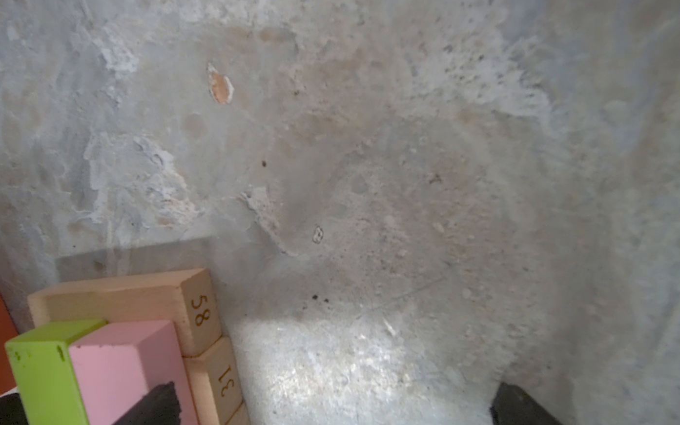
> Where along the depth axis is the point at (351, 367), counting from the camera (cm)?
10.8
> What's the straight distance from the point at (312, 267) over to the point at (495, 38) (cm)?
7.8
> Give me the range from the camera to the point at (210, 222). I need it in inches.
4.5
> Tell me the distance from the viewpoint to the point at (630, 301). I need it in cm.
8.4
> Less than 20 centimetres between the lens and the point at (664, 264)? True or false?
true
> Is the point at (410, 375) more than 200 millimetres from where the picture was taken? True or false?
false
